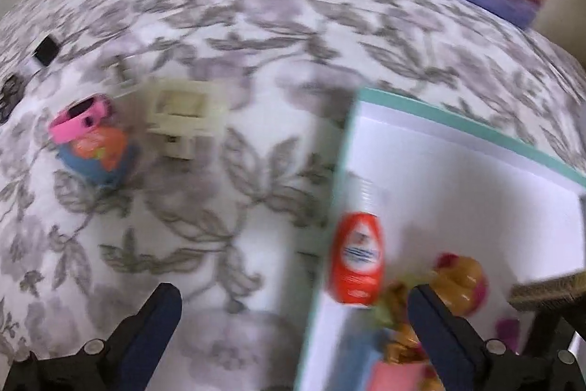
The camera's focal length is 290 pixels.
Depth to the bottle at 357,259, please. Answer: ~151 mm
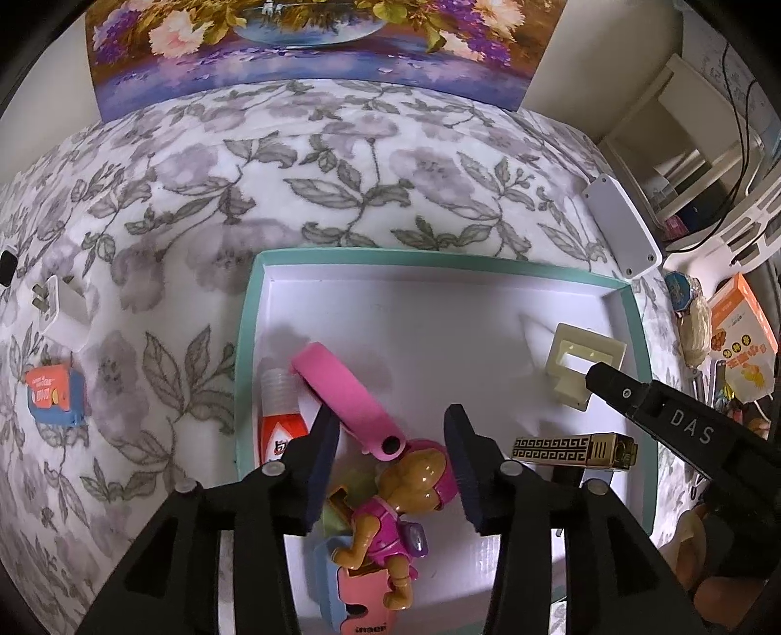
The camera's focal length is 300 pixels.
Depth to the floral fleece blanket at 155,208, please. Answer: ~167 mm
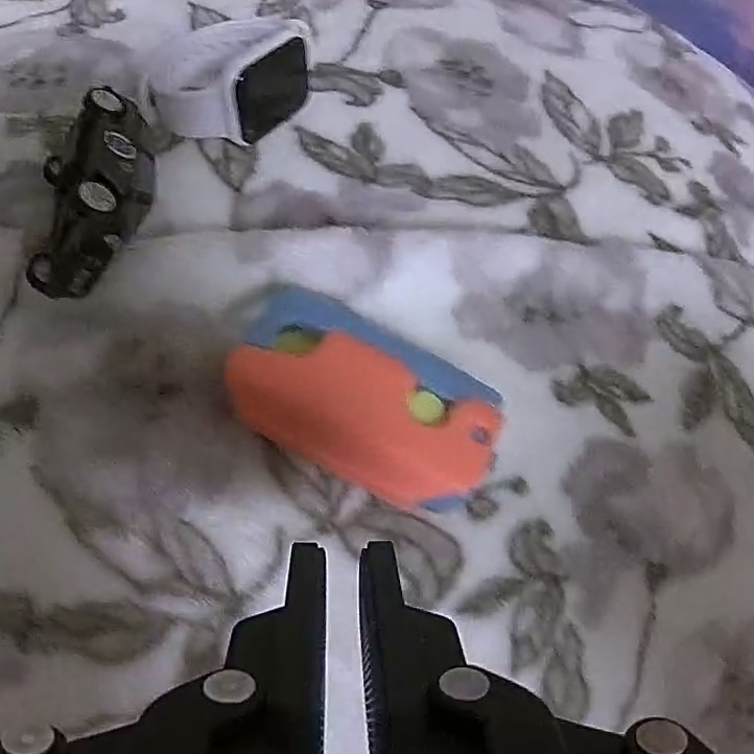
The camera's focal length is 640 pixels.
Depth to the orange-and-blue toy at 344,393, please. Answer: ~156 mm
